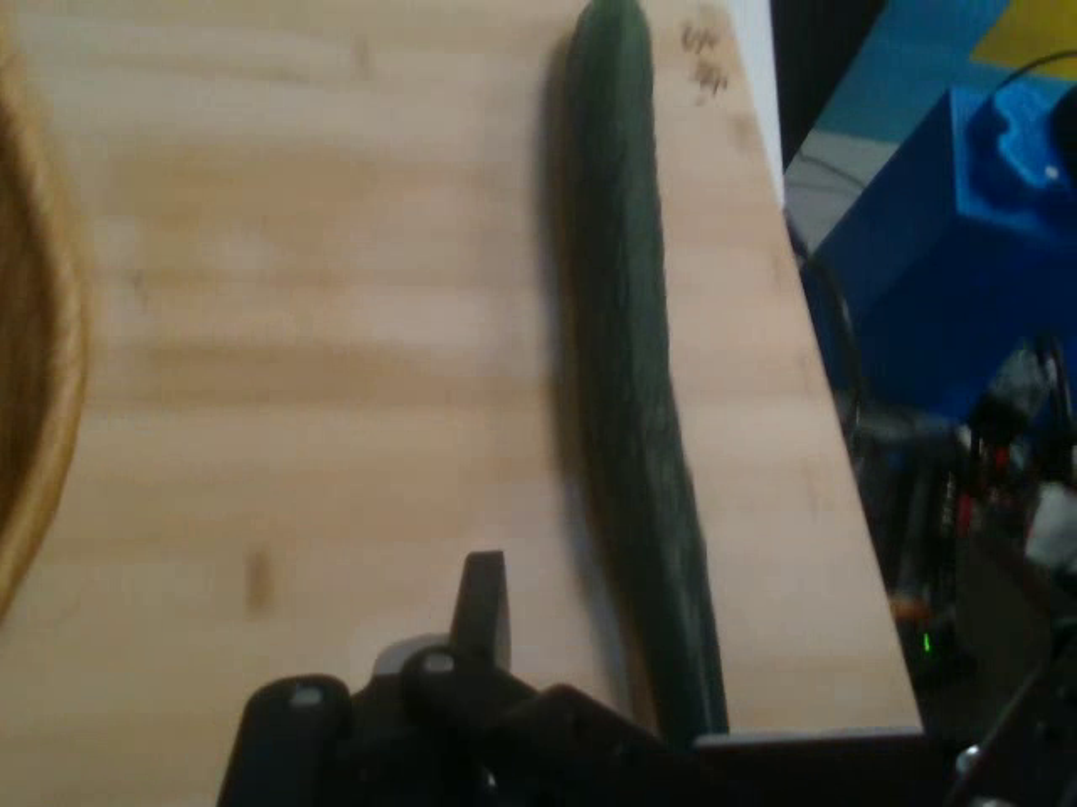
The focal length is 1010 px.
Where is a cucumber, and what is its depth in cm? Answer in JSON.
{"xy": [633, 453], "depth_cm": 34.8}
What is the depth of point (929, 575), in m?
0.715
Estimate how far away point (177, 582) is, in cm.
31.5
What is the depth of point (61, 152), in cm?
36.9
